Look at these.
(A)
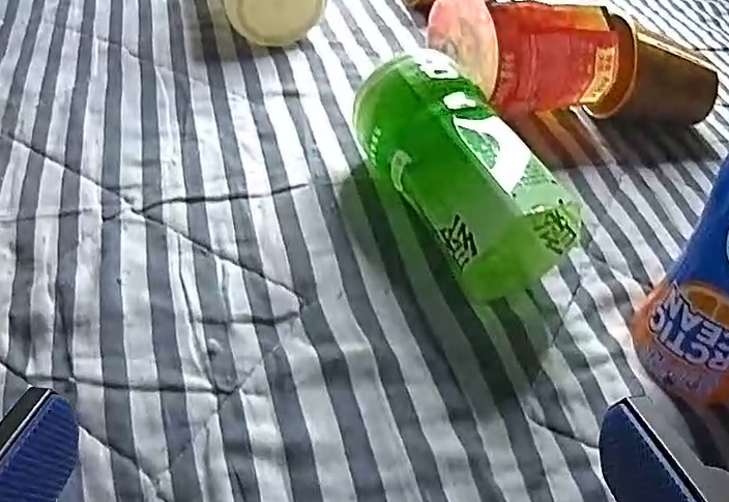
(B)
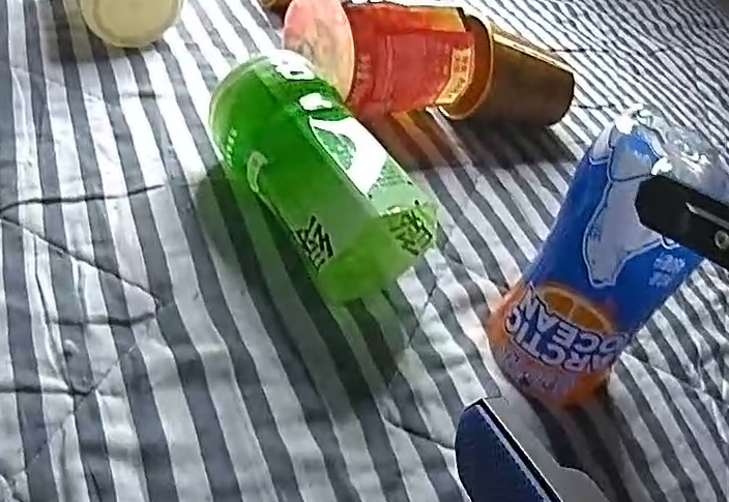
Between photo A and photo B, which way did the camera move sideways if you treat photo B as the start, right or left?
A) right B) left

B) left

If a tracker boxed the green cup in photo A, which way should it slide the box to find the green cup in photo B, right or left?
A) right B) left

B) left

